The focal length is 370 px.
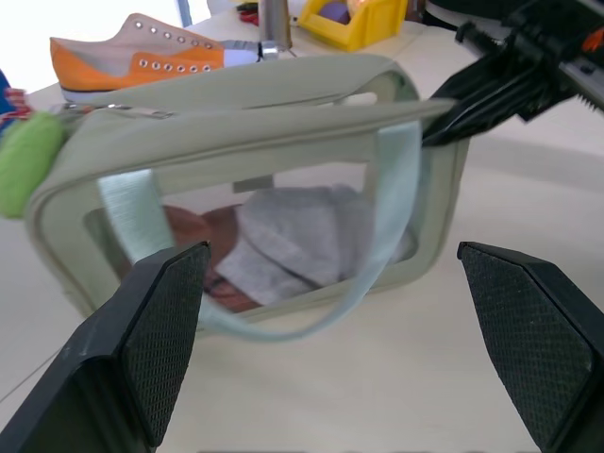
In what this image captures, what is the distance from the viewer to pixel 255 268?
26.0cm

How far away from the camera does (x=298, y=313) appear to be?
0.274m

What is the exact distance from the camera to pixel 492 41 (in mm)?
231

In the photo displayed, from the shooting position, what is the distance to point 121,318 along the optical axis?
0.208ft

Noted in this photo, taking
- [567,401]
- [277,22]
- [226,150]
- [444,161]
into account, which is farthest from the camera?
[277,22]

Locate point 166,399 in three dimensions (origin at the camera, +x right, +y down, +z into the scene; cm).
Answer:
(-2.7, 3.3, 7.2)

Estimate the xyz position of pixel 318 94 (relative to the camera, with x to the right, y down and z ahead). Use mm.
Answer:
(9, -81, 226)

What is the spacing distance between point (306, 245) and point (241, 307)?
6.3cm

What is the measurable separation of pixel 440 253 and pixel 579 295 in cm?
21.9

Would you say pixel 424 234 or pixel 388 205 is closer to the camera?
pixel 388 205

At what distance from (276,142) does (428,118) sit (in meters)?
0.085

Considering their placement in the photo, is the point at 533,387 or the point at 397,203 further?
the point at 397,203

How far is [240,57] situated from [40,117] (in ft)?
1.159

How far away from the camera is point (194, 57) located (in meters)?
0.496

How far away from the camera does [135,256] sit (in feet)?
0.578

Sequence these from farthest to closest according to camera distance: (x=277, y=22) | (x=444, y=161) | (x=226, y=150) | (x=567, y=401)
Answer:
(x=277, y=22)
(x=444, y=161)
(x=226, y=150)
(x=567, y=401)

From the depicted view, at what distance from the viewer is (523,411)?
0.243 ft

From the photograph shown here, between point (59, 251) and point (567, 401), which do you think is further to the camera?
point (59, 251)

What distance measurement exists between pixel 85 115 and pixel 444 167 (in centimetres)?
21.3

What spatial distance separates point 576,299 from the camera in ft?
0.223

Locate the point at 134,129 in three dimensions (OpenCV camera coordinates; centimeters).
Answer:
(-8.2, -4.8, 18.1)

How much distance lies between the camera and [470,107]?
0.672 ft

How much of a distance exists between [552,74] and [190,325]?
230 millimetres
